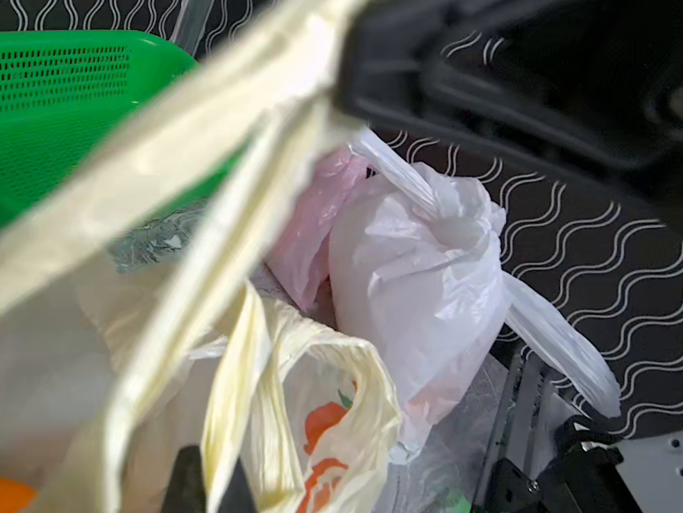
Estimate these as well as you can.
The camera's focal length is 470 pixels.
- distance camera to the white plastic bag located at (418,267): 47 centimetres
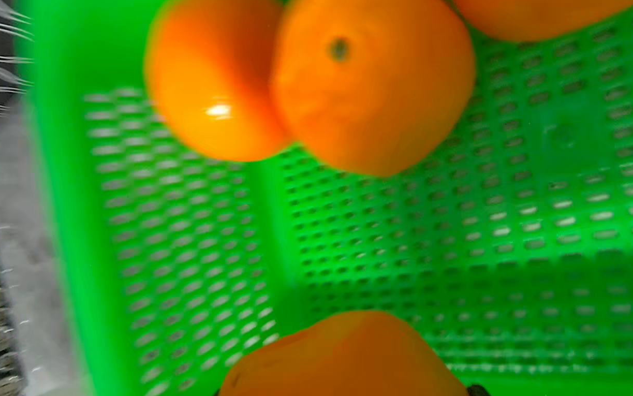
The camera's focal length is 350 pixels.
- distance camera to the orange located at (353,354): 8 centimetres
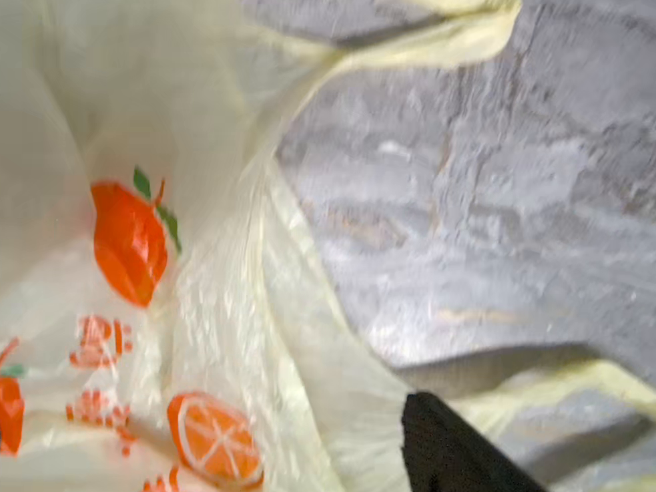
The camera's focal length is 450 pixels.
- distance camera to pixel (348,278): 24 centimetres
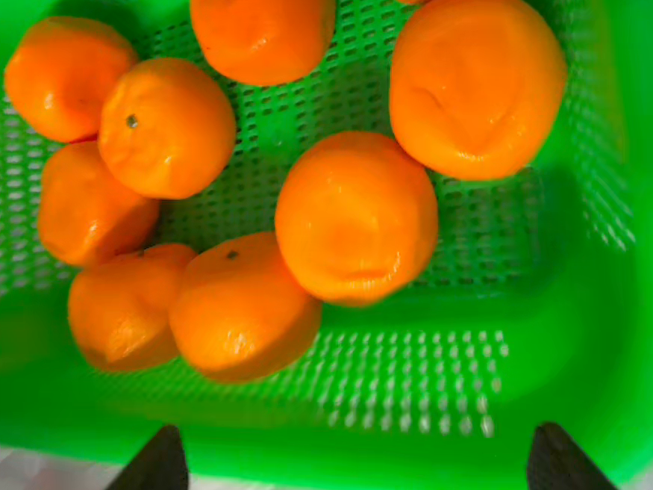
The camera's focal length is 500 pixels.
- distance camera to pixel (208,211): 31 centimetres
